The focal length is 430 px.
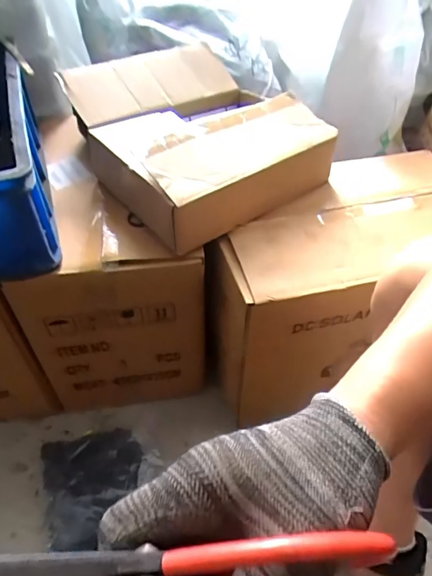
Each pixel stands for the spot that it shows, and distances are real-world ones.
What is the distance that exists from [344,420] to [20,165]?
39.8 centimetres

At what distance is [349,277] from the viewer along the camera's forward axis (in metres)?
0.549

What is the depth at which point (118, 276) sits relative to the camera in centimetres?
55.9

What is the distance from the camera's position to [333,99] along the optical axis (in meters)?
0.922

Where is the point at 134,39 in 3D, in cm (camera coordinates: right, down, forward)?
(-16.4, -49.8, 86.5)

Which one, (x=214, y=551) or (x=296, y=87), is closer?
(x=214, y=551)

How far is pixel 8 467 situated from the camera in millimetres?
727

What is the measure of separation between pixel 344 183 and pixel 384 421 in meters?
0.494

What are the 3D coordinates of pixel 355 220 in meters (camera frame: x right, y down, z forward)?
(0.200, -0.097, 0.618)

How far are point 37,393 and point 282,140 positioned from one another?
566 millimetres

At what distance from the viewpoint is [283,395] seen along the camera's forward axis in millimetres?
689

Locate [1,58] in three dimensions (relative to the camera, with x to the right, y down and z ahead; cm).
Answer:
(-31.6, -33.8, 63.7)

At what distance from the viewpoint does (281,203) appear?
0.626m

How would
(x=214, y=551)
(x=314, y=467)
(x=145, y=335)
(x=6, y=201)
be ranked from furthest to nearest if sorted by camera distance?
(x=145, y=335)
(x=6, y=201)
(x=314, y=467)
(x=214, y=551)

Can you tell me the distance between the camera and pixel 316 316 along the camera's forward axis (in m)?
0.572

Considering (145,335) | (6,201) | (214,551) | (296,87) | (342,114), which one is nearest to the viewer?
(214,551)

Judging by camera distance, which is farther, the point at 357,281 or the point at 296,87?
the point at 296,87

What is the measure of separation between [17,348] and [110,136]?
33.4 centimetres

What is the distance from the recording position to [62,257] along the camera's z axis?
0.556 meters

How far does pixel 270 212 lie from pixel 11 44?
46.5cm

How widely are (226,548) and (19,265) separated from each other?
445mm

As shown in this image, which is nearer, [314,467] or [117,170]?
[314,467]

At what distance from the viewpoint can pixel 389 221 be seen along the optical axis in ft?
2.041
